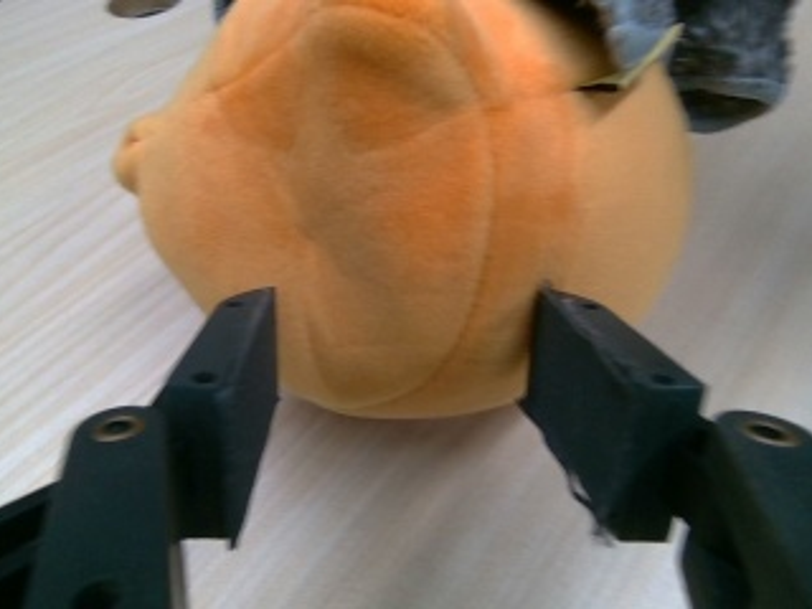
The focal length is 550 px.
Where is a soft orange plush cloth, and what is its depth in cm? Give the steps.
Position in the image: (379, 166)
Edge pixels: (143, 209), (686, 209)
Span in the image = 686 - 143 = 543 px
Physical span: about 11.5 cm
Depth = focal length * physical span / span in the image = 550 * 11.5 / 543 = 11.6 cm
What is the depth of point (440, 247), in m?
0.109
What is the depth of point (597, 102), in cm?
9.4
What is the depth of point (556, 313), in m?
0.090
